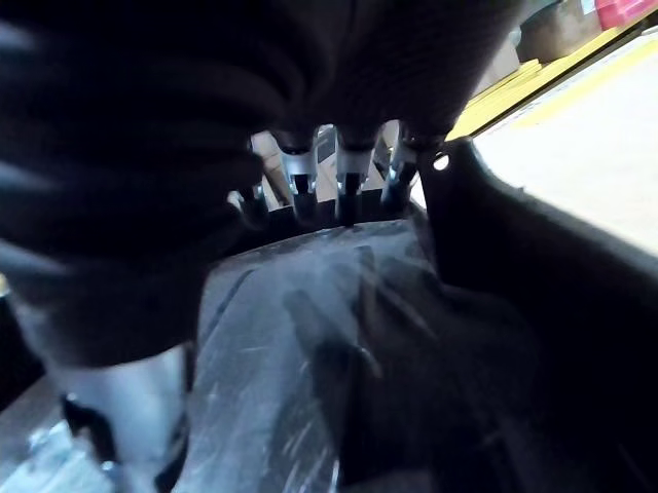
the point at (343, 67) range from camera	74 millimetres.
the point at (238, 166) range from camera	65 millimetres.
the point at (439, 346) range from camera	113 millimetres.
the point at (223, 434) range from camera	122 millimetres.
